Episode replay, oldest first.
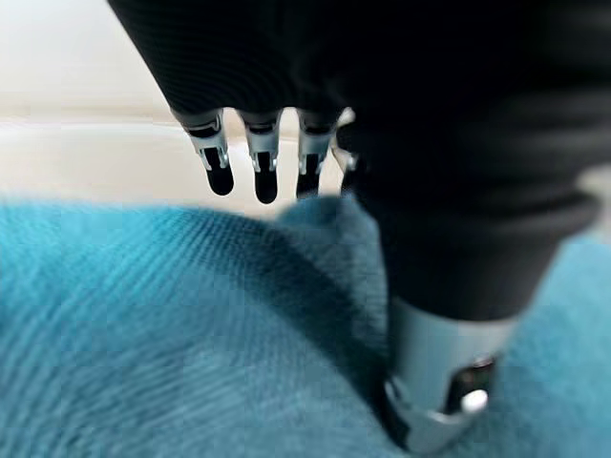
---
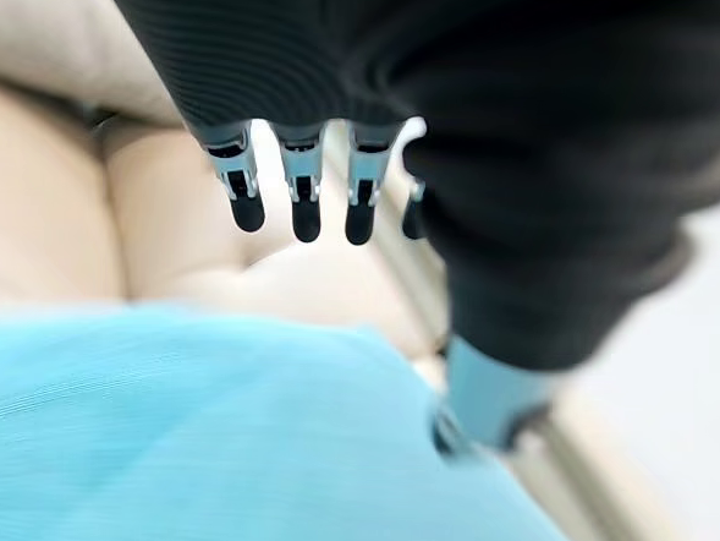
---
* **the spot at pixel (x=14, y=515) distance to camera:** 117 millimeters.
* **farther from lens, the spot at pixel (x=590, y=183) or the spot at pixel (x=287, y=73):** The spot at pixel (x=287, y=73).
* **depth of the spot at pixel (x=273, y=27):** 64 millimeters.
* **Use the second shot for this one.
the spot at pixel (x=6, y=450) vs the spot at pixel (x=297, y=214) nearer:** The spot at pixel (x=6, y=450).
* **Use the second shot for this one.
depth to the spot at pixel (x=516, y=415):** 83 millimeters.
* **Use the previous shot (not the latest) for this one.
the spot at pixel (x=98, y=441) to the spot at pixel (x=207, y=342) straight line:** 30 millimeters.
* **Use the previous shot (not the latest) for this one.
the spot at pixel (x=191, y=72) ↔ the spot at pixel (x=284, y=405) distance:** 90 millimeters.
